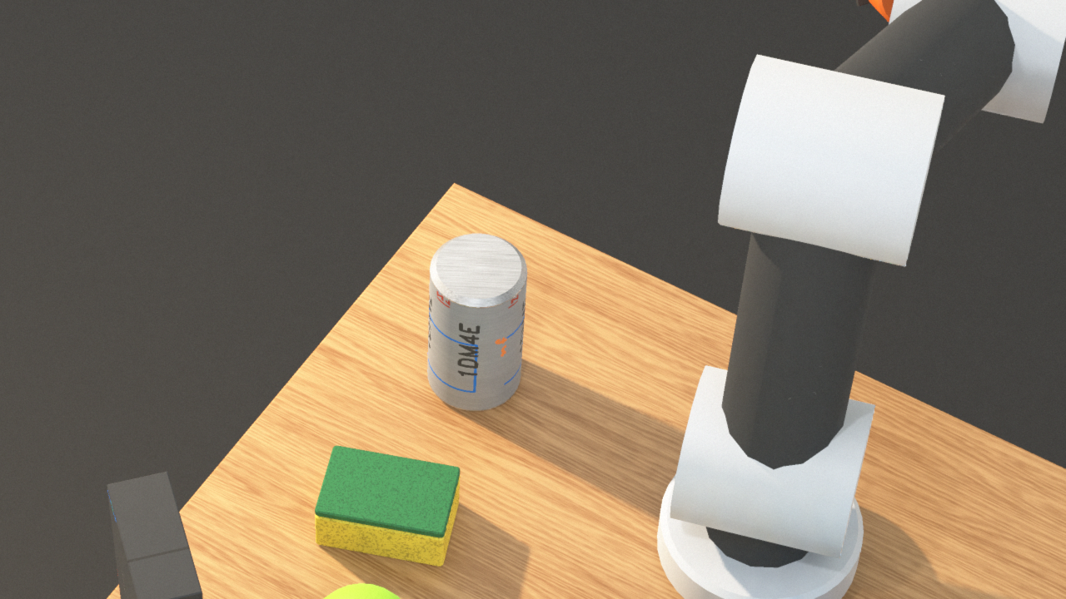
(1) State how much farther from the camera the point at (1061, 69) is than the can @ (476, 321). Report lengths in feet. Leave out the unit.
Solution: 4.7
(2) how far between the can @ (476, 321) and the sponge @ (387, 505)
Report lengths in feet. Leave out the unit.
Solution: 0.5
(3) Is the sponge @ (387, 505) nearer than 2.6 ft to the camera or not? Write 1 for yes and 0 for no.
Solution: 0
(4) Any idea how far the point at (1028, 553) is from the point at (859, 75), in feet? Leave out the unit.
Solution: 1.4
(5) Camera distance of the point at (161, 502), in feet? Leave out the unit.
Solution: 5.6
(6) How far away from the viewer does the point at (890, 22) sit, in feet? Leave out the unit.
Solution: 6.1
